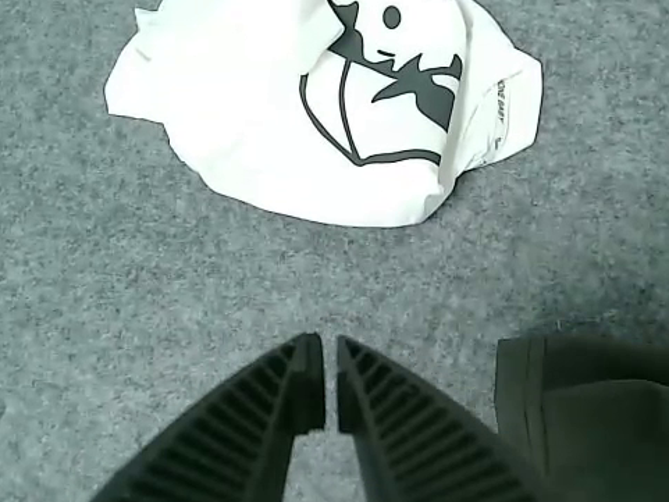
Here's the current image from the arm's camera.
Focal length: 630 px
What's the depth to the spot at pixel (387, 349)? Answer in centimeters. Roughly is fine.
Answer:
28
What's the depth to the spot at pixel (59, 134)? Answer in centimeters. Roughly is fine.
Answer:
34
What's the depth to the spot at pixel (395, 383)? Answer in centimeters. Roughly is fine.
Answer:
11
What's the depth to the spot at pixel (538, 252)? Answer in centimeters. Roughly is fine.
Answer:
28
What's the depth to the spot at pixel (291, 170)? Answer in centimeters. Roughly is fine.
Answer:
29
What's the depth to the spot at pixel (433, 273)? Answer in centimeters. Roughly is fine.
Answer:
29
